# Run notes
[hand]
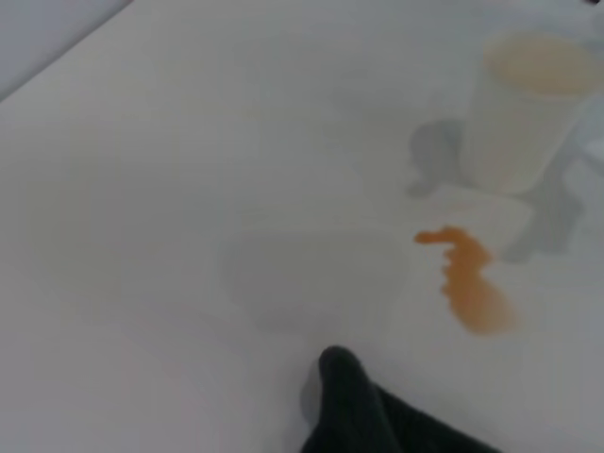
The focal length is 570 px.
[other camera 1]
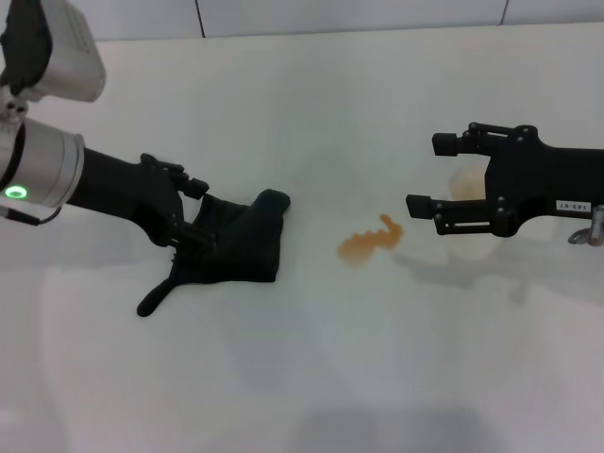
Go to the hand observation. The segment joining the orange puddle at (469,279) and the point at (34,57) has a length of thirty-four centimetres.
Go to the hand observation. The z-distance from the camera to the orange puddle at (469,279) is thirty-two centimetres.
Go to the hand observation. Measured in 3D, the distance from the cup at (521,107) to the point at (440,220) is eight centimetres.
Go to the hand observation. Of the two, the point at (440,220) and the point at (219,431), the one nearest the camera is the point at (219,431).
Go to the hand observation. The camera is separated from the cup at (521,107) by thirty-one centimetres.
